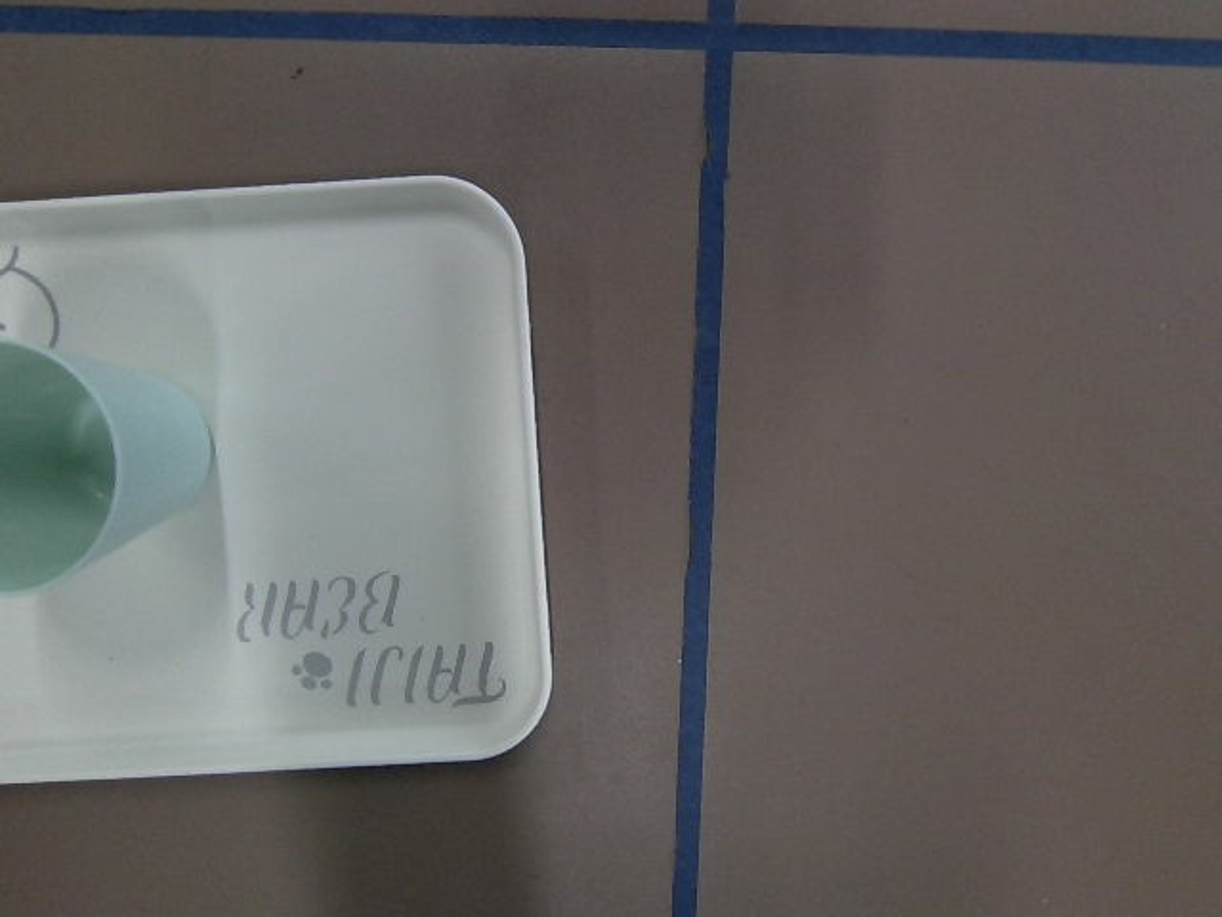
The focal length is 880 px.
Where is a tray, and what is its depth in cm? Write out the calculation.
Location: (365, 383)
Opposite edges: (247, 188), (279, 770)
Size in pixels = √((279 − 247)² + (770 − 188)²) = 583 px
Actual size ≈ 22.5 cm
Distance from the camera = focal length × actual size ÷ size in pixels = 880 × 22.5 ÷ 583 = 34.0 cm
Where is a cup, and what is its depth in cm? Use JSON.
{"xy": [77, 490], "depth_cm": 33.7}
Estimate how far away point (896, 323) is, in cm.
34.1
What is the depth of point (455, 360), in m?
0.339
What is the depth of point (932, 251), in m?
0.339
